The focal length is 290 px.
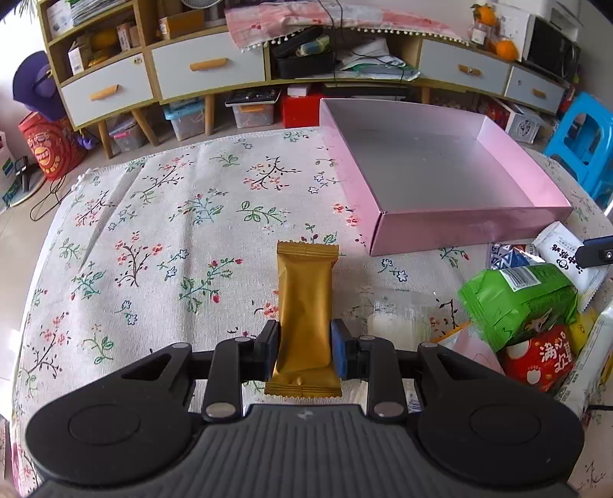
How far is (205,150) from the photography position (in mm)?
297

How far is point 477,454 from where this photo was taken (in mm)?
40

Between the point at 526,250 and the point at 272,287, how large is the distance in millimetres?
214

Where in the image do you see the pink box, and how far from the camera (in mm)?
(471, 226), 200 mm

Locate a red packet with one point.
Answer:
(540, 356)

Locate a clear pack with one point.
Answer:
[399,322]

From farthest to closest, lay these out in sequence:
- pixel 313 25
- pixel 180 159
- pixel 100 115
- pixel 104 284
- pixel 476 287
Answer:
pixel 100 115 > pixel 313 25 > pixel 180 159 > pixel 104 284 > pixel 476 287

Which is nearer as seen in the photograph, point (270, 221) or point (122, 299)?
point (122, 299)

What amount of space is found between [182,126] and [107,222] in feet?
2.829

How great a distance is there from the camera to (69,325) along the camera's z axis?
0.557ft

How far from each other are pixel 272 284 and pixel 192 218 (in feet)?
0.328

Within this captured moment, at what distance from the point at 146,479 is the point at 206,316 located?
0.151 meters

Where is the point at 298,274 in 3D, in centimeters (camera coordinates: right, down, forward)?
(-0.3, 0.8, 17.1)

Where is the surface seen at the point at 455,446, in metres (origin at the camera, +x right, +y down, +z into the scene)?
(0.032, 0.039, 0.044)

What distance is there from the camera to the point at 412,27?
2.247 ft

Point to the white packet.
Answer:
[563, 253]

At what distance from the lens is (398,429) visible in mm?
53

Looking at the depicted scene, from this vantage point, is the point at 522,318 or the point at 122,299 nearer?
the point at 522,318

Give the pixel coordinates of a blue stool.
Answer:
(586, 142)

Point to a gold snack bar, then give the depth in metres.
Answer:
(305, 299), 0.161 metres

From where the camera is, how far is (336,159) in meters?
0.269

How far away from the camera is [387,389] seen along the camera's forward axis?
0.227ft

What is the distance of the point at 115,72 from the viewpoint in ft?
2.098
